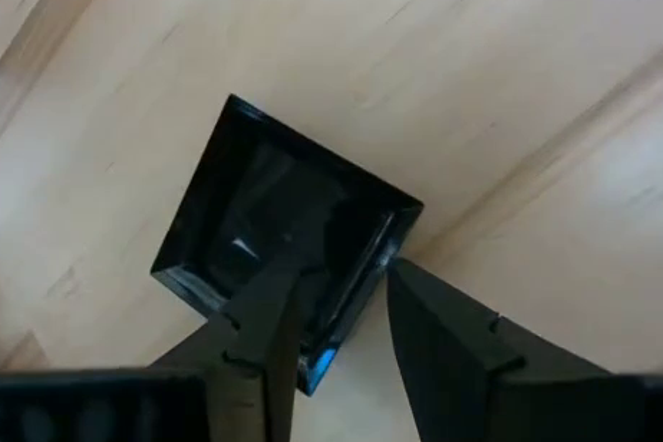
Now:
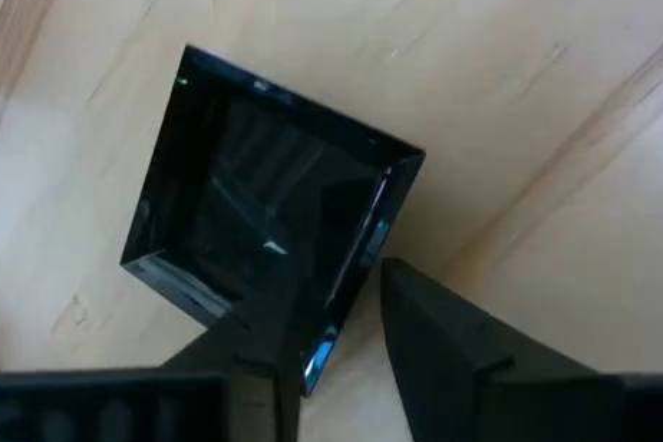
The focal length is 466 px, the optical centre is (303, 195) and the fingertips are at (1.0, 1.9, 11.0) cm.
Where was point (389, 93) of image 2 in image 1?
[365, 133]
